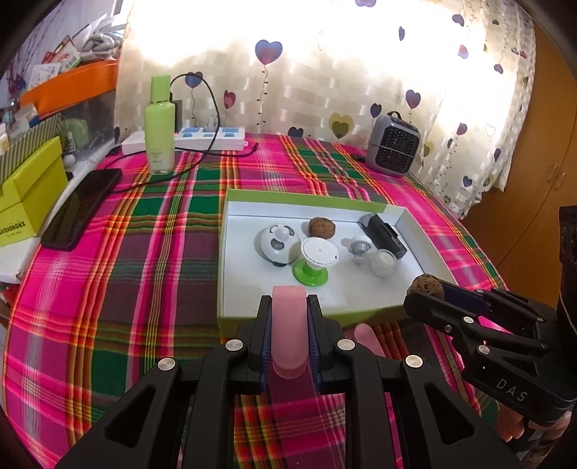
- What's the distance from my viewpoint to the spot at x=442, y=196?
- 31.8 inches
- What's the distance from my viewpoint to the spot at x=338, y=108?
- 19.8 inches
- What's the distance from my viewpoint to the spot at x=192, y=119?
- 18.0 inches
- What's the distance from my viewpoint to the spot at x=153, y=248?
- 7.6 inches
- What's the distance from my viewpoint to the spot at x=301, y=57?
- 14.7 inches
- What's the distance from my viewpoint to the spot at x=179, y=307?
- 6.2 inches
